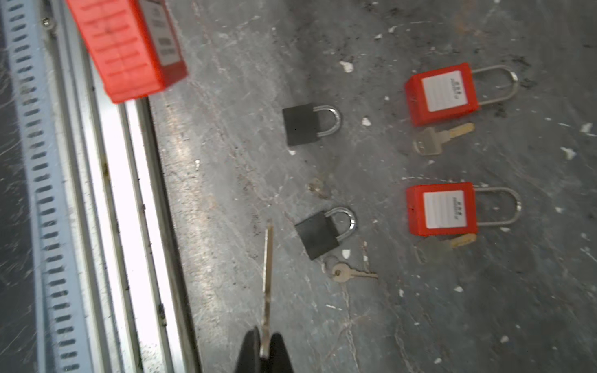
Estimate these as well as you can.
[request] What's the length of the vector from pixel column 77, row 45 to pixel column 586, row 330 in centimeters? Digits only.
[reply] 51.9
[request] What's the length of the vector from pixel column 77, row 161 to pixel column 189, row 311 in centimeters? Digits only.
[reply] 17.8
[request] What's the length of the vector from pixel column 521, row 312 to pixel column 505, row 160 in centimeters? Digits only.
[reply] 12.0
[request] how about pixel column 77, row 161, is it farther than 11 cm from the camera
Answer yes or no.
[reply] Yes.
[request] distance from camera to pixel column 521, row 312 in centimeters? Digits only.
[reply] 25.5
[request] Camera distance of pixel column 77, row 45 in centimeters? Digits only.
[reply] 25.6
[request] Please tell me the depth of pixel column 505, row 160 as seen from the camera. I need it in centimeters. Digits only.
[reply] 26.4
[request] If I'm looking through this camera, how far away is pixel column 189, row 311 in centimeters? Digits only.
[reply] 24.5
